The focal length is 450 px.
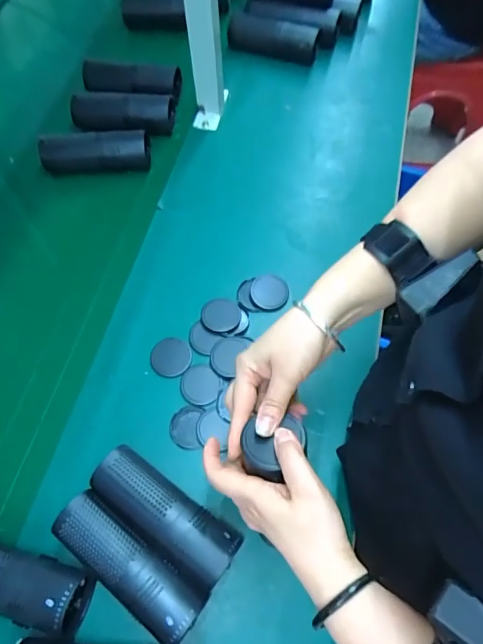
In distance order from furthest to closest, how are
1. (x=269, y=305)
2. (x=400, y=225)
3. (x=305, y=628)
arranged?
(x=269, y=305) → (x=305, y=628) → (x=400, y=225)

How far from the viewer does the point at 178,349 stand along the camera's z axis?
569mm

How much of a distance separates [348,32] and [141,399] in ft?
2.628

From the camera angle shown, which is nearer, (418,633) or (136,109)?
(418,633)

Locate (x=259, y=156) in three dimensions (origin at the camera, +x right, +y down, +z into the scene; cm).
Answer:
(2.9, -26.0, 70.7)

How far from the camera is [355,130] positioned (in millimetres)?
742

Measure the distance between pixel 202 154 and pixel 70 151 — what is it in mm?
202

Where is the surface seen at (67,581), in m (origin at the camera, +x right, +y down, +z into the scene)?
(-0.165, 0.246, 0.426)

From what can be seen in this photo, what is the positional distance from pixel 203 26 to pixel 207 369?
0.523 m

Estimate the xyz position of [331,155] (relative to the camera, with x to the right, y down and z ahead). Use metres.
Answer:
(0.144, -0.267, 0.718)

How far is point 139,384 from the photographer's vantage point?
0.554 metres

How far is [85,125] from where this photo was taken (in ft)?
2.502

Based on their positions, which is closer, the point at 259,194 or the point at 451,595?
the point at 451,595

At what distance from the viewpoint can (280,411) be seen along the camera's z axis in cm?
36.4

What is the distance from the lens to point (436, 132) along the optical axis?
186.4 cm

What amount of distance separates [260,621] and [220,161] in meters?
0.617

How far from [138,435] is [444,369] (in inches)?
14.90

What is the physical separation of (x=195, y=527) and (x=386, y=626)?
0.679 ft

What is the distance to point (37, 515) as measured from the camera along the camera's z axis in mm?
495

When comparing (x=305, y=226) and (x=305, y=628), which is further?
(x=305, y=226)

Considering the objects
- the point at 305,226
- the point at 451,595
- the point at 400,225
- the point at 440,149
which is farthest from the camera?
the point at 440,149

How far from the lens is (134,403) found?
0.543 metres

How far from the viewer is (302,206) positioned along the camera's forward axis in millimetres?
669
